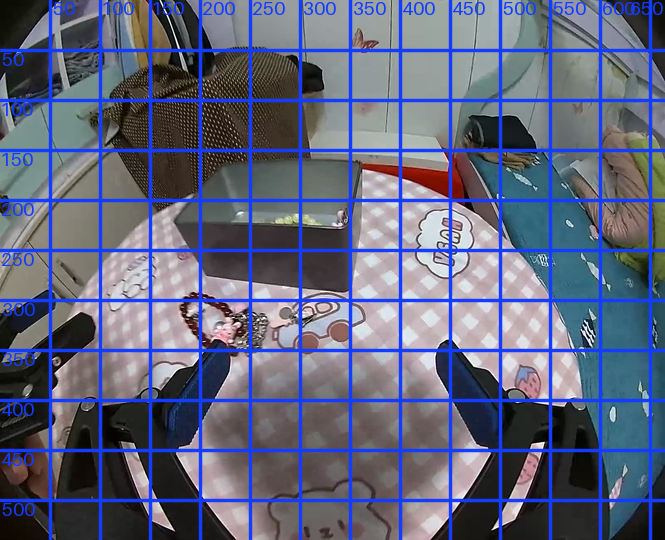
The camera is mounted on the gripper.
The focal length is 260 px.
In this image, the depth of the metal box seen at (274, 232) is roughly 0.167m.
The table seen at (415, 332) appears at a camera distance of 0.180m.
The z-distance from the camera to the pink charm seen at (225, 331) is 0.180m.
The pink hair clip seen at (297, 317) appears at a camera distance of 0.195m.
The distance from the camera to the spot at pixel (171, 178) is 0.685m.
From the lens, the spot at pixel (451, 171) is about 0.979m away.
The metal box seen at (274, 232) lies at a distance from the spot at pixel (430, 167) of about 1.018m.
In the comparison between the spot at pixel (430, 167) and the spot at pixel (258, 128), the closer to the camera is the spot at pixel (258, 128).
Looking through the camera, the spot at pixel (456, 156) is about 1.142m away.
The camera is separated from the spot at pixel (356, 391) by 0.157m.
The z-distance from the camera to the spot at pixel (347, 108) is 1.105m.
